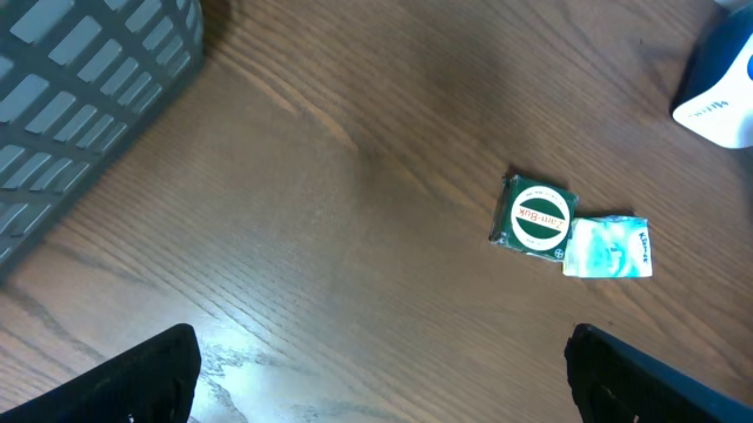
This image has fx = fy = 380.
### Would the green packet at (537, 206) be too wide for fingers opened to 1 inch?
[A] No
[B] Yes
[B] Yes

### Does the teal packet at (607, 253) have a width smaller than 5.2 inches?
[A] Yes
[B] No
[A] Yes

